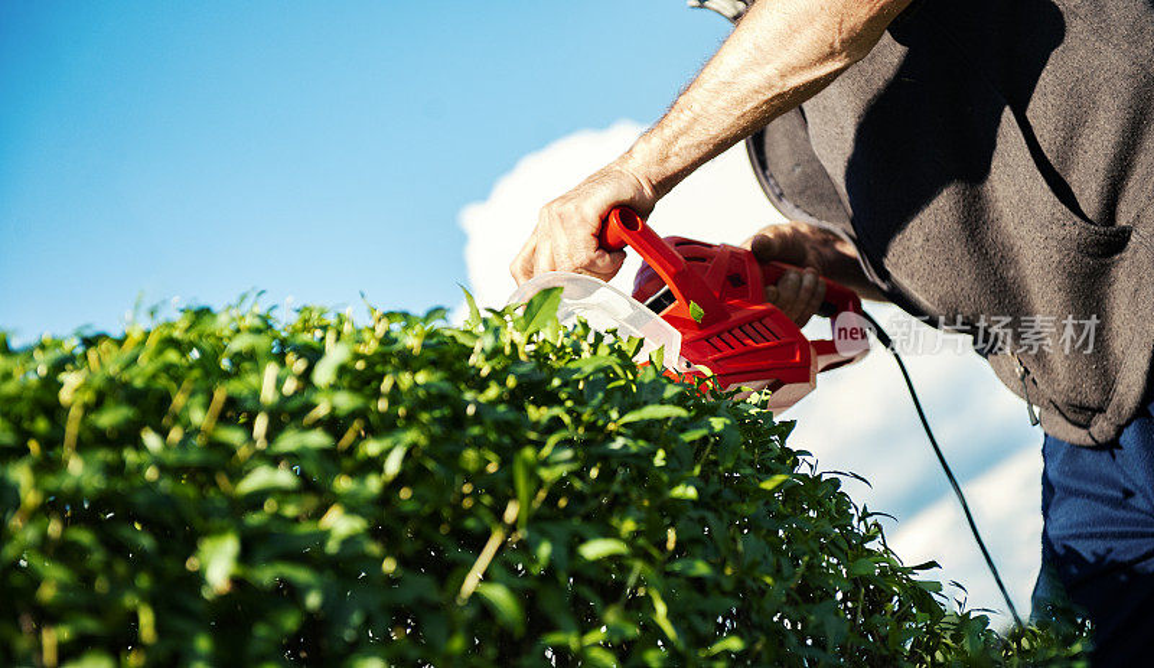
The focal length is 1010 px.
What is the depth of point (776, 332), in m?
0.813
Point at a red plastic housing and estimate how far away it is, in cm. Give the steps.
Pixel: (730, 309)
Endpoints: (603, 225), (825, 370)
Size in the image = √((825 - 603)² + (370 - 225)²) = 265 px
True size ≈ 21.0 cm
Distance = focal length · true size / size in the image = 1010 · 21.0 / 265 = 80.0 cm
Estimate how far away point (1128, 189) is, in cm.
75.5
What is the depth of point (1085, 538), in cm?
87.2
